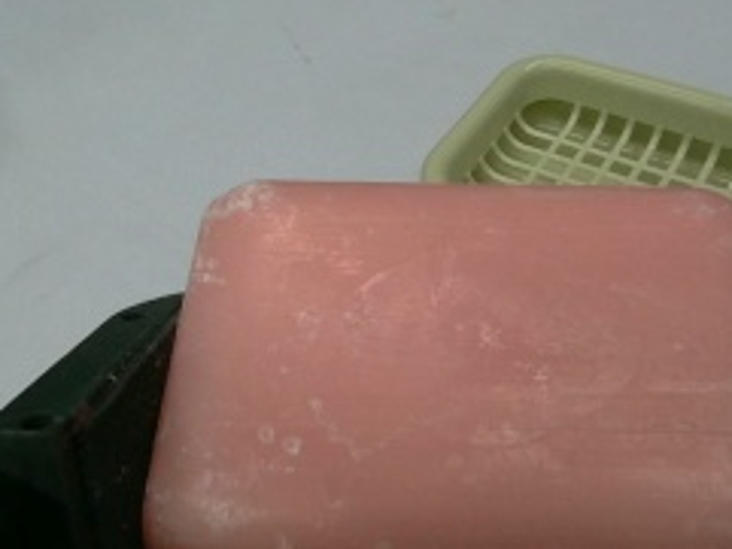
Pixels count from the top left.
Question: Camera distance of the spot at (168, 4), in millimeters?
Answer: 364 millimeters

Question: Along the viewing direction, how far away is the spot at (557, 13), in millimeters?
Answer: 307 millimeters

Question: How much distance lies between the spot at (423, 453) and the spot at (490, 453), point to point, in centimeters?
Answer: 0.7 centimeters

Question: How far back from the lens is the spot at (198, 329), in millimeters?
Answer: 79 millimeters

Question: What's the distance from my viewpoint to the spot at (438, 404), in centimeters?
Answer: 7.0 centimeters

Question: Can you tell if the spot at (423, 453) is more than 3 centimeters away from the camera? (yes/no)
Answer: Yes

